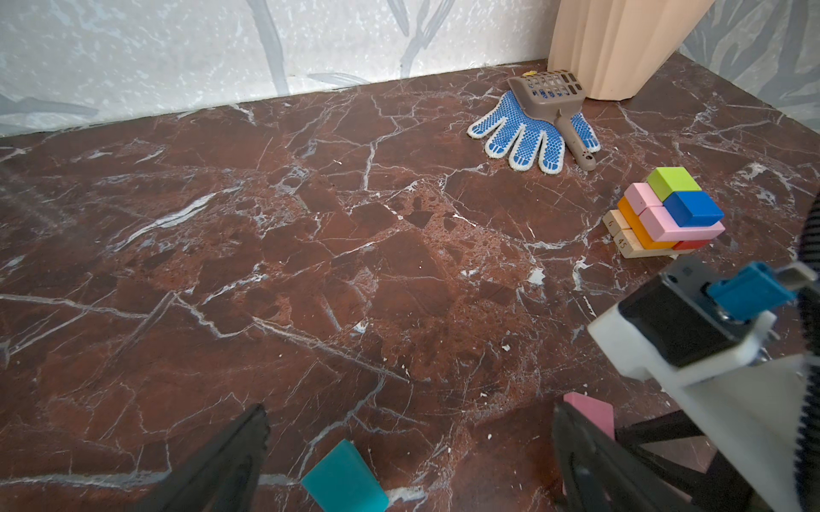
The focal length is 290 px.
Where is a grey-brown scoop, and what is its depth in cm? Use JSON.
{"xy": [551, 94], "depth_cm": 40.9}
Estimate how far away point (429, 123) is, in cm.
40.6
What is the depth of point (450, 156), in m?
0.369
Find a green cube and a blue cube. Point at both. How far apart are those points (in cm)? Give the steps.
Green cube: pixel (667, 180), depth ≈ 27.4 cm
Blue cube: pixel (693, 208), depth ≈ 25.4 cm
Offset across the image ≈ 2.9 cm
Depth offset = 27.4 − 25.4 = 2.0 cm
Straight-line distance = √(offset across the image² + depth offset²) = √(2.9² + 2.0²) = 3.5 cm
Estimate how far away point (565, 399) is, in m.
0.216
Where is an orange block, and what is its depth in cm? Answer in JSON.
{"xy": [628, 212], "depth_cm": 30.0}
